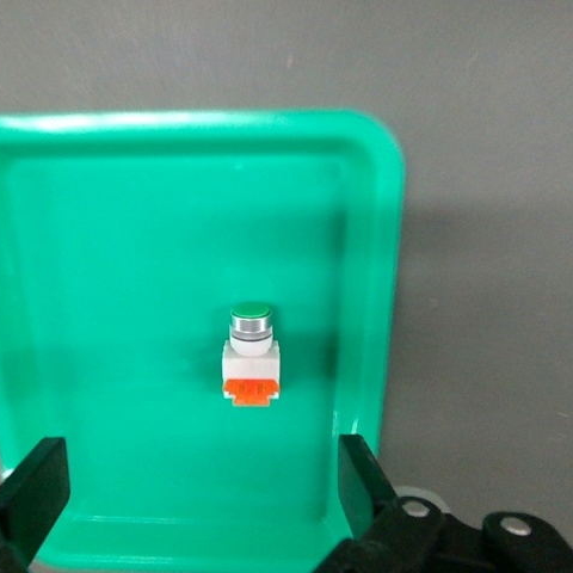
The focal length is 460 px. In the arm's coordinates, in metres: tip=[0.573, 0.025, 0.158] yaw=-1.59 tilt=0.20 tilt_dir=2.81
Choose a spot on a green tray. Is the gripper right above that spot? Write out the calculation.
Green tray: pixel (112, 233)
Spot straight below the gripper: (230, 332)
Offset right in the image ≈ -0.075 m
Offset up in the image ≈ 0.061 m
Image right, in the arm's axes = (cos(yaw), sin(yaw)) = (cos(-1.59), sin(-1.59)) = (-0.019, -1.000)
Image up, in the arm's axes = (-sin(yaw), cos(yaw)) = (1.000, -0.019)
Move = offset right × image right + offset up × image up = -0.075 × (-0.019, -1.000) + 0.061 × (1.000, -0.019) = (0.062, 0.074) m
Target = tip + move = (0.573, 0.025) + (0.062, 0.074) = (0.635, 0.099) m
Length of the move = √(0.062² + 0.074²) = 0.097 m
Lined up (within 0.02 m)? 0.097 ≥ 0.02, so no
